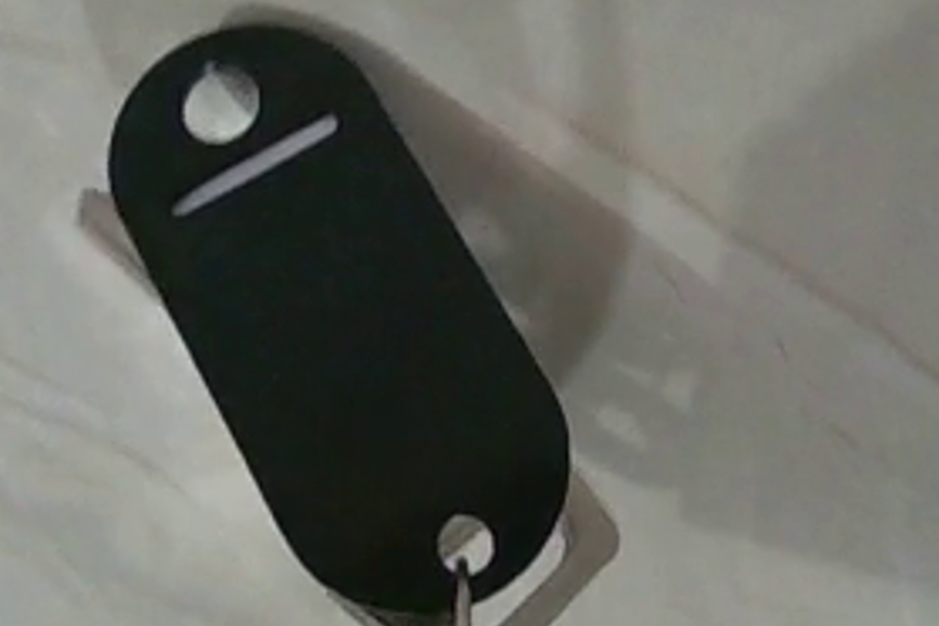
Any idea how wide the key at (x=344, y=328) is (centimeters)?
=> 2.2 centimeters, roughly.
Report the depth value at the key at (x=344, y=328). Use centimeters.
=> 9.6 centimeters or so.
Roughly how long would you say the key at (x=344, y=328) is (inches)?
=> Roughly 1.9 inches.
